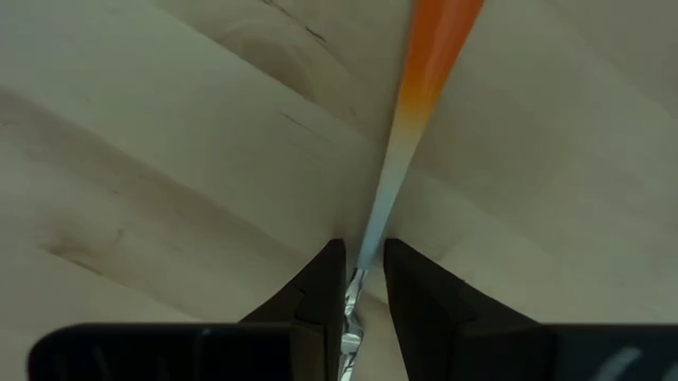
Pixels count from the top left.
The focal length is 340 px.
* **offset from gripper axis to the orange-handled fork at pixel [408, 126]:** right by 7 millimeters and up by 41 millimeters
